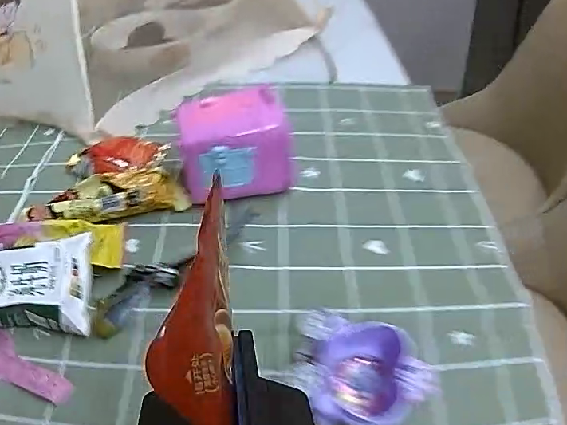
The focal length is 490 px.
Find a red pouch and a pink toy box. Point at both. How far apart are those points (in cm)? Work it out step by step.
Red pouch: pixel (202, 336), depth ≈ 8.5 cm
Pink toy box: pixel (234, 148), depth ≈ 39.2 cm
Difference in the image plane ≈ 8.2 cm
Depth difference = 39.2 − 8.5 = 30.7 cm
Total distance = √(difference in the image plane² + depth difference²) = √(8.2² + 30.7²) = 31.8 cm
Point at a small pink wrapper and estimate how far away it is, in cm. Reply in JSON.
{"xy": [15, 367], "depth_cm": 31.8}
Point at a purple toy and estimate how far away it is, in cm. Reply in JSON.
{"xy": [358, 367], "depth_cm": 27.1}
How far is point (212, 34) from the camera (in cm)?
63.9
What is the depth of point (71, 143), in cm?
53.4
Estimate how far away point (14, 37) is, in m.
0.542
